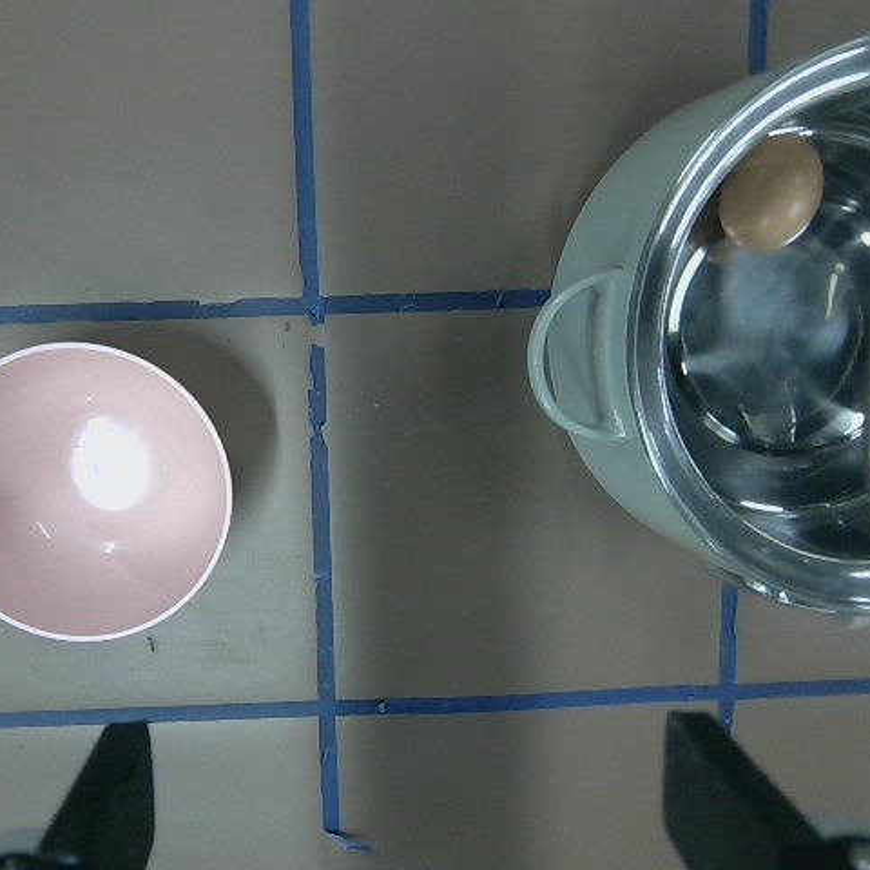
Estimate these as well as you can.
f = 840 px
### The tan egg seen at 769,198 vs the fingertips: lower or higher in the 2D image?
higher

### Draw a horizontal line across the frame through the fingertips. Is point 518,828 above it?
no

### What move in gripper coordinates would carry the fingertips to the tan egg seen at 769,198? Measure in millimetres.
right 179 mm / up 139 mm / forward 234 mm

